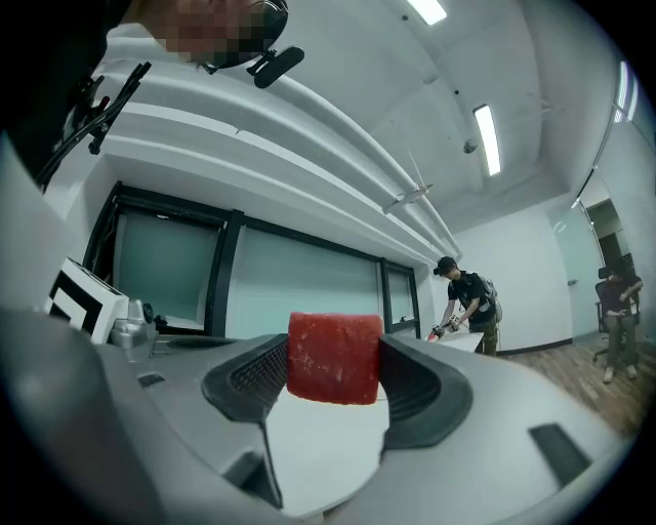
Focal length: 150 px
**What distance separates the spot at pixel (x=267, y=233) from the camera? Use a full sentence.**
The spot at pixel (x=267, y=233) is at a depth of 1.140 meters.

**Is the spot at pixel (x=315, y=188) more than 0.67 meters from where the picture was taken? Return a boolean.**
true

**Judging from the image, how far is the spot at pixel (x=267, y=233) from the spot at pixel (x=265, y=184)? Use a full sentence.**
The real-world distance between the spot at pixel (x=267, y=233) and the spot at pixel (x=265, y=184) is approximately 0.392 meters.

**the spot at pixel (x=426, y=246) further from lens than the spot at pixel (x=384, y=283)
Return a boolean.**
true

